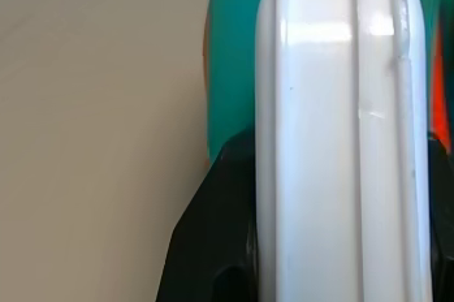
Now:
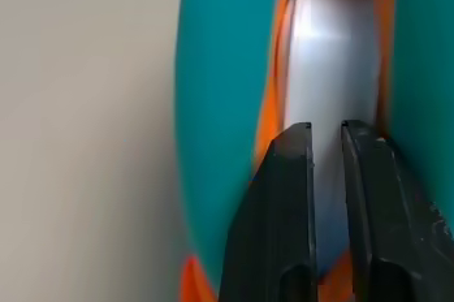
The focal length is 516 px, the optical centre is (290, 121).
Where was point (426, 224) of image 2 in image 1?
on the gripper
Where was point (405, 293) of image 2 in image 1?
on the gripper
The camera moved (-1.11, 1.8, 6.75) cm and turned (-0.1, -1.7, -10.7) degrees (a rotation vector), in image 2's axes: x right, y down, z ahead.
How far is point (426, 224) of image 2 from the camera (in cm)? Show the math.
Match in image 1: it moves with the camera, so can't triangulate
Estimated depth ≈ 8.9 cm
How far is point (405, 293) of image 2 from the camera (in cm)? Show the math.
Match in image 1: it moves with the camera, so can't triangulate
Estimated depth ≈ 7.8 cm
